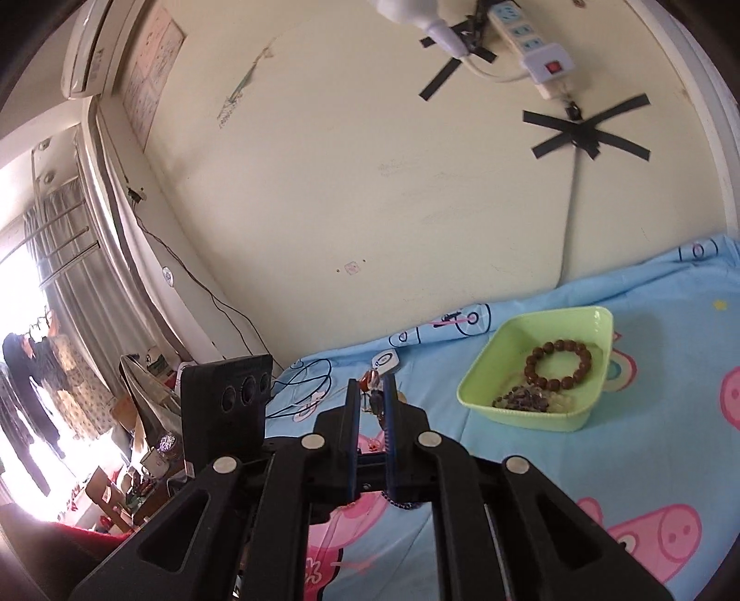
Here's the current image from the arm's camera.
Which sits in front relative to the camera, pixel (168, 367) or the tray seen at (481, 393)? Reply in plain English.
Going with the tray seen at (481, 393).
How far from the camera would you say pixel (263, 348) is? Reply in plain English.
96.3 cm or so.
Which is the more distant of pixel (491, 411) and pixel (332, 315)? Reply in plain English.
Pixel (332, 315), by depth.
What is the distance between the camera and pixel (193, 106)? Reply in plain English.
Approximately 51.1 cm.
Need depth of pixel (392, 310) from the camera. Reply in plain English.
60.1 cm, roughly.
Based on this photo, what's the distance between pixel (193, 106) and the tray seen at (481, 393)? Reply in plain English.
Around 95.2 cm, point to point.
